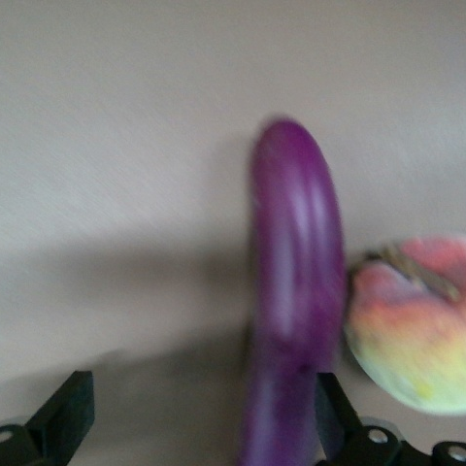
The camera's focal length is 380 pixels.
gripper move to the long glossy purple eggplant (L/R, U/D, F/B) (cm; count right and up and forward as positive):
(3.8, 5.1, -1.1)
required lateral move for the peach:
right
depth at the peach (cm):
15.3
fingers-to-peach vertical offset, tool frame (cm; use signs: + is up):
2.8
